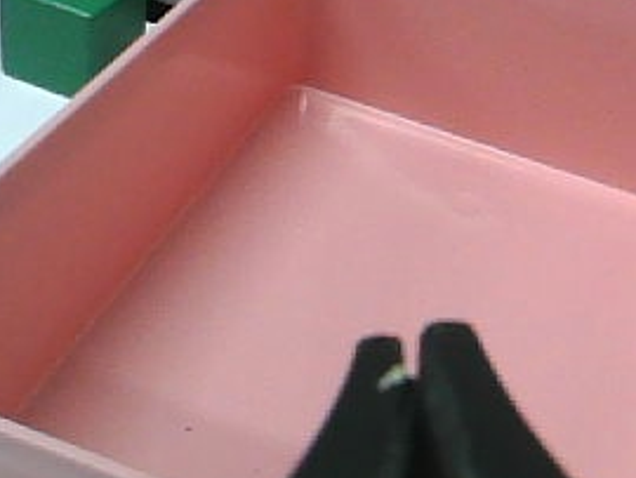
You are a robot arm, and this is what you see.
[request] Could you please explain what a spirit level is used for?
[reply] A spirit level is used to check whether a surface is perfectly horizontal or vertical.
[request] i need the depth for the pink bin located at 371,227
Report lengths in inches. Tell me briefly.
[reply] 19.8 in from the camera.
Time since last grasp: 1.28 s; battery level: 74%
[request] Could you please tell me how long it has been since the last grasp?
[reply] 1.28 s
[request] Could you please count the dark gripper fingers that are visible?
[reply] There are two dark gripper fingers visible.
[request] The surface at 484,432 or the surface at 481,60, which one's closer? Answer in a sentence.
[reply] The surface at 484,432 is nearer the lens.
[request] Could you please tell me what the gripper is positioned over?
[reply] A pink, open-topped container
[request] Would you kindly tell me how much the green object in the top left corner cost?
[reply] I can't tell from the photo
